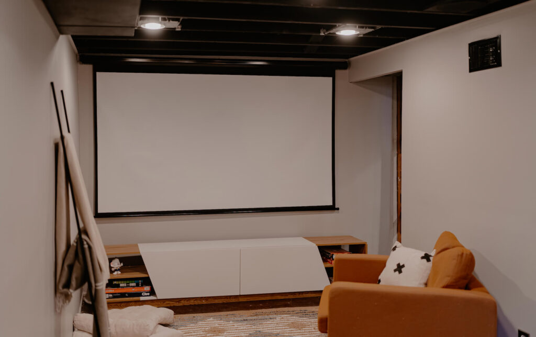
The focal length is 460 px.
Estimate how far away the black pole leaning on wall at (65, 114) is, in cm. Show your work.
Edges: (61, 89), (69, 133)
True span ≈ 27.2 cm
Span in the image = √((69 - 61)² + (133 - 89)²) = 45 px
Distance = focal length × true span / span in the image = 460 × 27.2 / 45 = 278.0 cm
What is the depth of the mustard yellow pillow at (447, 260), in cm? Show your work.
Edges: (449, 231), (449, 288)
True span ≈ 33.8 cm
Span in the image = 288 - 231 = 57 px
Distance = focal length × true span / span in the image = 460 × 33.8 / 57 = 272.8 cm
